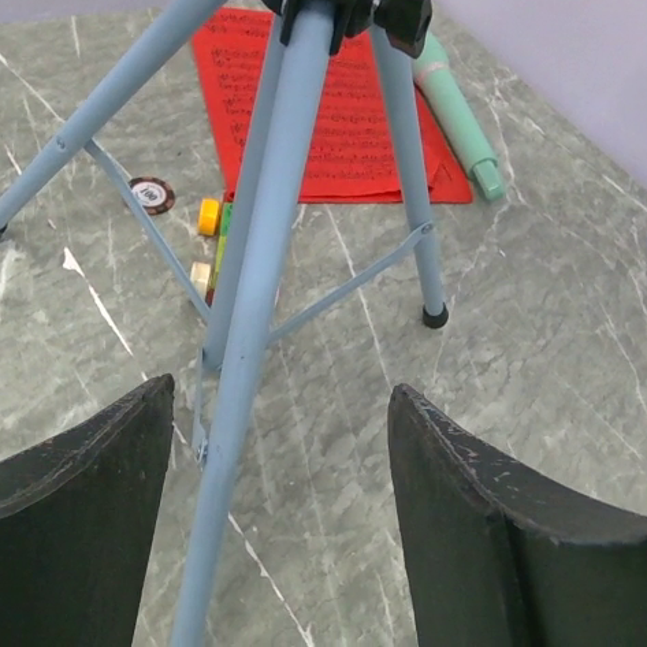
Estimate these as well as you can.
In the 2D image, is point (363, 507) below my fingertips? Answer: yes
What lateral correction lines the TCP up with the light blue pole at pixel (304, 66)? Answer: 0.5 centimetres to the right
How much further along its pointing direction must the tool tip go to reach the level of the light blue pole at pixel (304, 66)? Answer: ~8.2 centimetres
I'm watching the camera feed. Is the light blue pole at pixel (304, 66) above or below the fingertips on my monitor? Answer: above
